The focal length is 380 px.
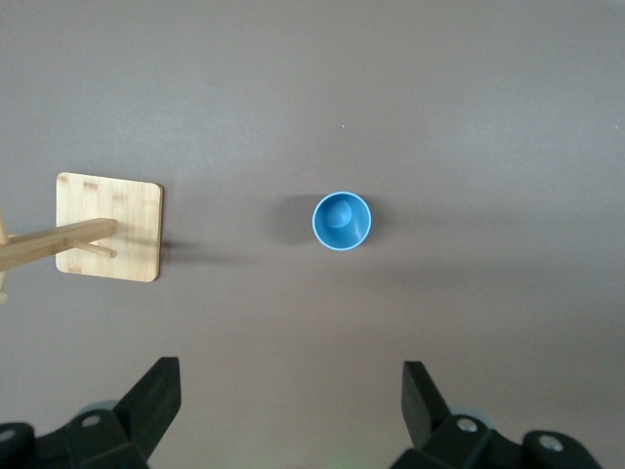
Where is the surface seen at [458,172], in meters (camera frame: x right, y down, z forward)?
(0.228, -0.106, 0.602)

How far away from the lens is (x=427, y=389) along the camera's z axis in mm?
127

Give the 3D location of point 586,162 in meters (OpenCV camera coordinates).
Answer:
(0.435, -0.122, 0.603)

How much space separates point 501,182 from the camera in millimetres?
605

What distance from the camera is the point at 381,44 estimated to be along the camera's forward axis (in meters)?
0.56

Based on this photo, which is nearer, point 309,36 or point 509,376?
point 309,36

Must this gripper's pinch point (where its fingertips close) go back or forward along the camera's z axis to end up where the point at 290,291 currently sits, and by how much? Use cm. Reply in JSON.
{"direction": "forward", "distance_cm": 46.5}

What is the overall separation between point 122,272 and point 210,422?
1.001ft

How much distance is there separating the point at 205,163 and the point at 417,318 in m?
0.43

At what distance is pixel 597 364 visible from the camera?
2.178 ft

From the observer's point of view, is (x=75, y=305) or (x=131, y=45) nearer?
(x=131, y=45)

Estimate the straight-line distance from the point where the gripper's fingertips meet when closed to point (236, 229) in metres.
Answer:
0.47

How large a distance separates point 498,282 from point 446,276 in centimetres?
9.0

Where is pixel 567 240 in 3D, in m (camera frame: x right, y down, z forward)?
(0.420, 0.004, 0.624)

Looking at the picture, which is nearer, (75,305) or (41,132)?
(41,132)

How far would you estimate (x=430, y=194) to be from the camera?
60.7cm

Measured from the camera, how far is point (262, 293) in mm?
629

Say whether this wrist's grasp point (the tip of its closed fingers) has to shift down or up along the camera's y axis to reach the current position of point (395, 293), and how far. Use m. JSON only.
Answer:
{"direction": "down", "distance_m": 0.030}

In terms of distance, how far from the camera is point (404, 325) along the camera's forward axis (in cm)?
64.3

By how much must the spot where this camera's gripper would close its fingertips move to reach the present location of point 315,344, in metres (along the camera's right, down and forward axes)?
(0.011, 0.118, 0.481)

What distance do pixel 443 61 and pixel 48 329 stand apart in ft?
2.54

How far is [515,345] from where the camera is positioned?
2.144ft

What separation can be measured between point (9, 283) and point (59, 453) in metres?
0.68

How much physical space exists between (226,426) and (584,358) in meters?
0.65

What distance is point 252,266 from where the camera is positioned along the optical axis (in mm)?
621
